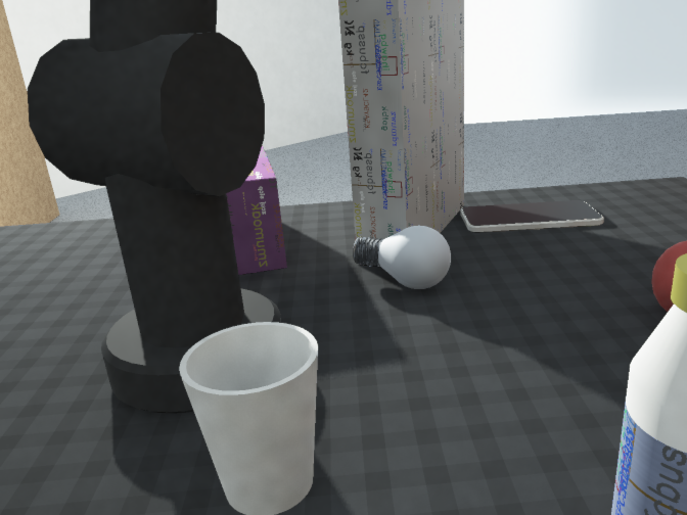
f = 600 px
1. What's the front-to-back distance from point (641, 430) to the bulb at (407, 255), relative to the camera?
Just about 287 mm.
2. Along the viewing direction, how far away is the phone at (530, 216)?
Depth: 656 mm.
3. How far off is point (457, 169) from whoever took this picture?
The camera is 687 mm from point (457, 169).
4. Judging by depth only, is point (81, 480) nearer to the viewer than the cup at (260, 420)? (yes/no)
no
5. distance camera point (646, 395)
About 201 mm.
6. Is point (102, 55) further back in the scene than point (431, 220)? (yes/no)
no
